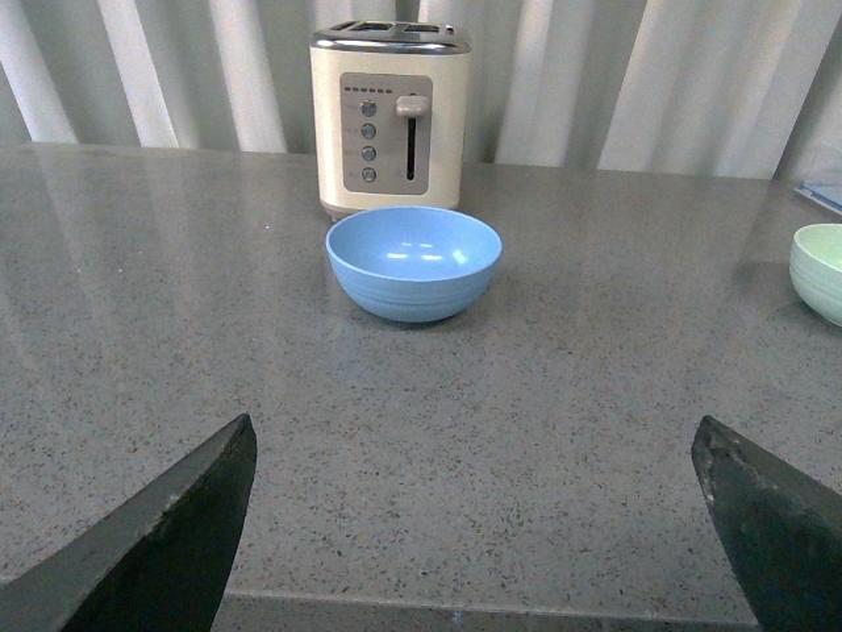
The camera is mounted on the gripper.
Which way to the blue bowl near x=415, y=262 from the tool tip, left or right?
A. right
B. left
B.
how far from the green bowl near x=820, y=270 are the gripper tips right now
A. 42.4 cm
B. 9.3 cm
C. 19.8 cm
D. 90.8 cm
A.
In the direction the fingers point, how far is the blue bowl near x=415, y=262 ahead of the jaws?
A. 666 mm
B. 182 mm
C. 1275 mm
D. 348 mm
D.
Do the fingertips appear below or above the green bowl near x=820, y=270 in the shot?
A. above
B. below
B.
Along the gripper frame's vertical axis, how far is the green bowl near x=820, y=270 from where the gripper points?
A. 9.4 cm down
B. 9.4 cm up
A.
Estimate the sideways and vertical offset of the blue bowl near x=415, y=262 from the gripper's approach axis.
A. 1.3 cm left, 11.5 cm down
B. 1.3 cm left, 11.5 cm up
A.
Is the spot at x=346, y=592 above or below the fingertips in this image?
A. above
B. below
B.
